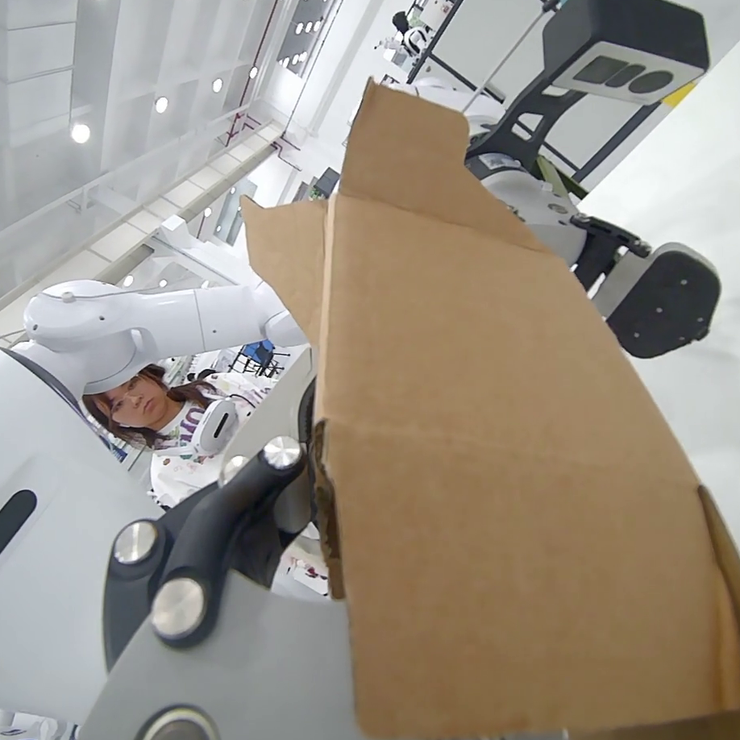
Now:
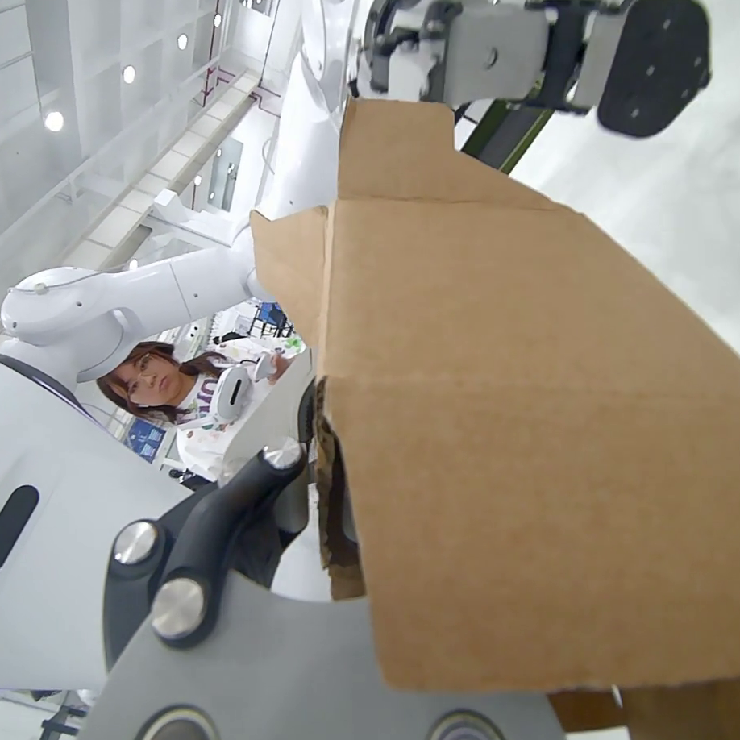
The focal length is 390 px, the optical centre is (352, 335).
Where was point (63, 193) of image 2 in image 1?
[74, 201]
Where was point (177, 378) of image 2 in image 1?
[163, 402]
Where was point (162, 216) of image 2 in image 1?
[166, 239]
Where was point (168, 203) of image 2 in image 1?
[175, 229]
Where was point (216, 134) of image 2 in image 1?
[233, 173]
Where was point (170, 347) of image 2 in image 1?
[162, 371]
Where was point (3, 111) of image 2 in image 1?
[33, 115]
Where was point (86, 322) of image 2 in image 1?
[104, 336]
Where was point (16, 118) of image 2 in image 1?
[44, 124]
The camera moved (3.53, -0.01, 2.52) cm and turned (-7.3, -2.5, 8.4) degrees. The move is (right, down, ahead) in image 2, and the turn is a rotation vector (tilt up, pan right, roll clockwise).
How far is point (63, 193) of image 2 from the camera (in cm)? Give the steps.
In image 1: (74, 201)
Lens distortion: too large to triangulate
Depth ≈ 442.8 cm
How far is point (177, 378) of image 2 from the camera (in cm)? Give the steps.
In image 1: (163, 402)
Lens distortion: small
Corrected for the turn = (163, 402) rotated by (7.3, 2.5, -8.4) degrees = (194, 376)
Parallax in x = 194 − 177 = 17 px
Pixels from centre = 194 − 352 = -158 px
Depth = (focal length × move right − pixels from centre × move ahead) / parallax = (390 × 3.53 − (-158) × 2.52) / 17 = (1376.7 − (-398.16)) / 17 = 1774.86 / 17 = 104.4 cm
